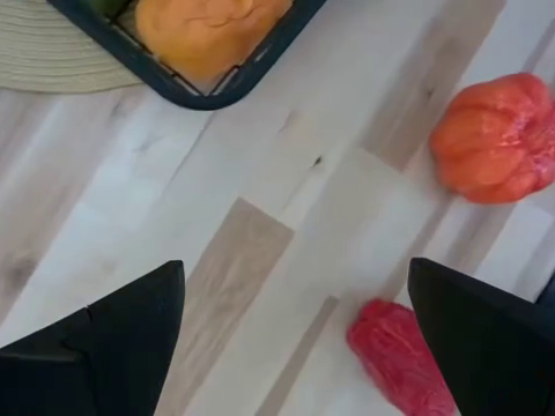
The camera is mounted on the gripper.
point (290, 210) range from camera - 10 inches.
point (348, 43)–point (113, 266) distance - 9 inches.
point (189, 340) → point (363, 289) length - 5 inches.
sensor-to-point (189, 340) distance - 10 inches.
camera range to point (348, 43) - 10 inches.
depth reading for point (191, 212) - 10 inches.
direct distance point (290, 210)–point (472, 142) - 5 inches.
